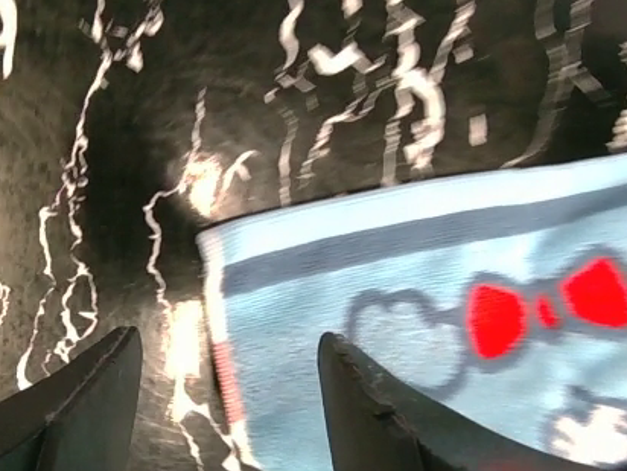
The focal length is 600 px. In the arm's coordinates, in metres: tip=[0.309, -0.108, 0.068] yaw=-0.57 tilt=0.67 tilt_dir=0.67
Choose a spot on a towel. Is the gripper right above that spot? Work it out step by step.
Towel: pixel (544, 299)
Going straight down, the gripper lands at: (186, 289)
Error right in the picture ≈ 0.134 m
Error up in the picture ≈ -0.007 m
Picture right, in the arm's axes = (cos(yaw), sin(yaw)) = (cos(-0.57), sin(-0.57)) = (0.842, -0.540)
Picture up, in the arm's axes = (-sin(yaw), cos(yaw)) = (0.540, 0.842)
Move = error right * picture right + error up * picture up = 0.134 * (0.842, -0.540) + (-0.007) * (0.540, 0.842) = (0.109, -0.078) m
Target = tip + move = (0.309, -0.108) + (0.109, -0.078) = (0.418, -0.186) m
Distance to move = sqrt(0.109^2 + (-0.078)^2) = 0.134 m
Lined up (within 0.02 m)? 0.134 >= 0.02, so no
